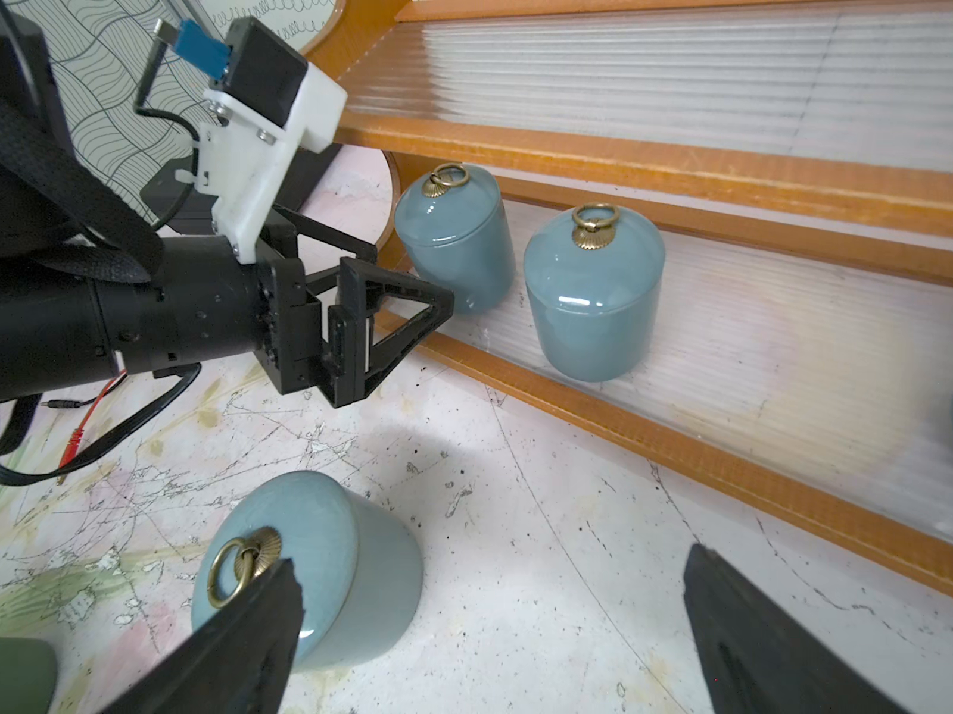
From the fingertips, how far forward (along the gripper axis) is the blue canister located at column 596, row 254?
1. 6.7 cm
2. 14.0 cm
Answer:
2
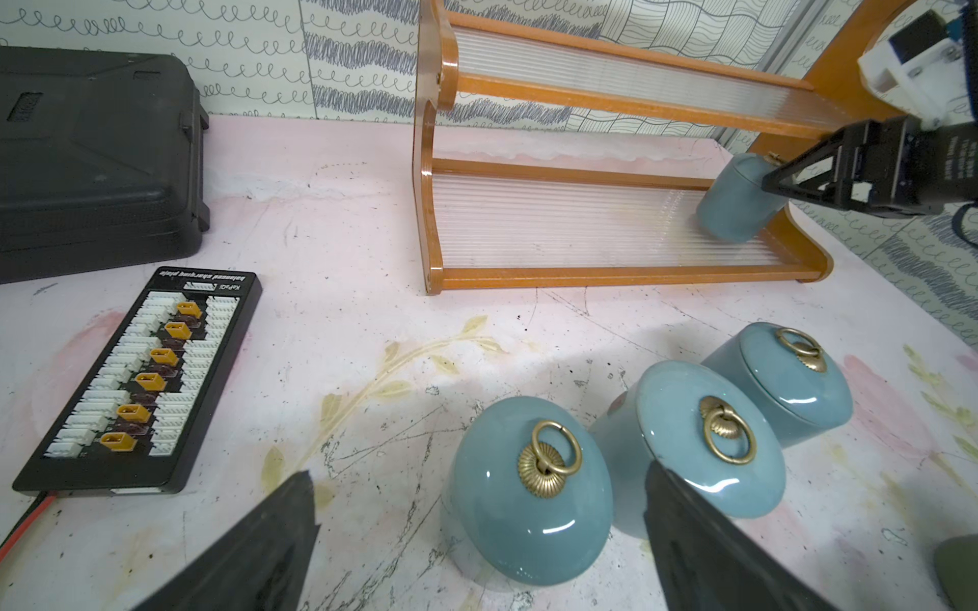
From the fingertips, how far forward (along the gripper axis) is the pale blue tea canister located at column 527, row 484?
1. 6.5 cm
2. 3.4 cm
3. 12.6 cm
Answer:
2
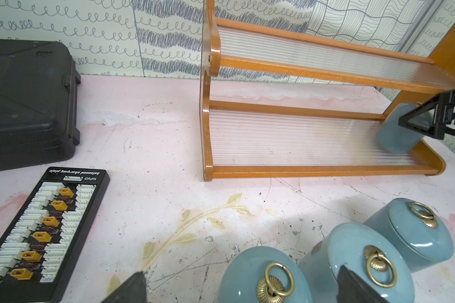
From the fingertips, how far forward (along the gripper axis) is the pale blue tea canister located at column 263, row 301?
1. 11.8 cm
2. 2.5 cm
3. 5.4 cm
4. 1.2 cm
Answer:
2
